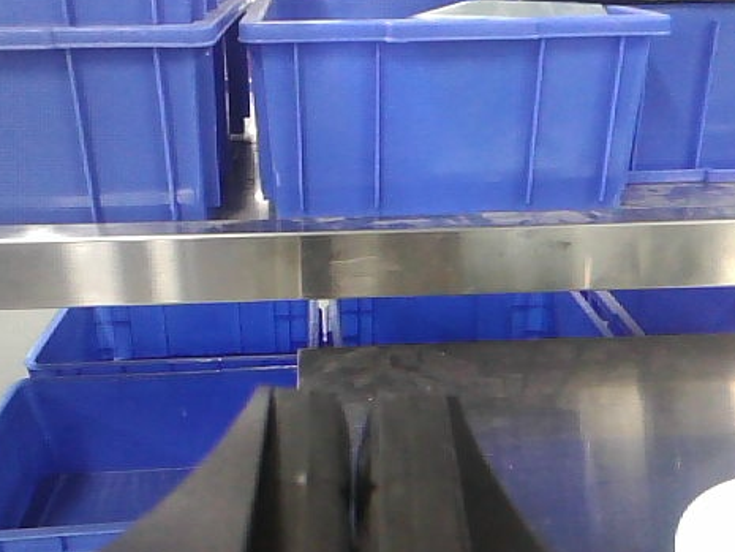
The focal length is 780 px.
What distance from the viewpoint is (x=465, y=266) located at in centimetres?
63.3

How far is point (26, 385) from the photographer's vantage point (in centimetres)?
116.6

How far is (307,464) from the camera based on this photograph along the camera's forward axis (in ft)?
0.322

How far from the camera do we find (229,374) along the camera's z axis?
47.36 inches

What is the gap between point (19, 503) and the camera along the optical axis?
1104 mm

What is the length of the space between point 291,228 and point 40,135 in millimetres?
210

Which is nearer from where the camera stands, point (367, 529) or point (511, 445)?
point (367, 529)

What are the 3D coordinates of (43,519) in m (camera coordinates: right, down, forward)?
(-0.479, 0.361, 1.143)

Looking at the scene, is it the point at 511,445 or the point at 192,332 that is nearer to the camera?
the point at 511,445

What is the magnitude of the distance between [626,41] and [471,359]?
0.929 feet

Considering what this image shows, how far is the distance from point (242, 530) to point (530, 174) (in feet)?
2.004

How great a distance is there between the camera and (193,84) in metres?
0.614

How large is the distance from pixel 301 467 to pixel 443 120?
1.833 ft

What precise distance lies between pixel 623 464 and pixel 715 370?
0.529 ft

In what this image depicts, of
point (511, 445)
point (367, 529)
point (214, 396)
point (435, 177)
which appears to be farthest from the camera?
point (214, 396)

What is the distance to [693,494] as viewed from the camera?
1.568ft

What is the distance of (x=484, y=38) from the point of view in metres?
0.607

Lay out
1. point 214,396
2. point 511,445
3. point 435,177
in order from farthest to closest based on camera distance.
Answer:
1. point 214,396
2. point 435,177
3. point 511,445

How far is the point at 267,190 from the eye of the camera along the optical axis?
643 millimetres

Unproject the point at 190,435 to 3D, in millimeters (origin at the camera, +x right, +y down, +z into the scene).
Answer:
(-283, 256, 1236)

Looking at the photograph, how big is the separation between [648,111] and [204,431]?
82.8cm

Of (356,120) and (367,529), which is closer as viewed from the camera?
(367,529)

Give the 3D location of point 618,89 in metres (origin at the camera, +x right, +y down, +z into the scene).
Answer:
(0.205, -0.153, 0.649)
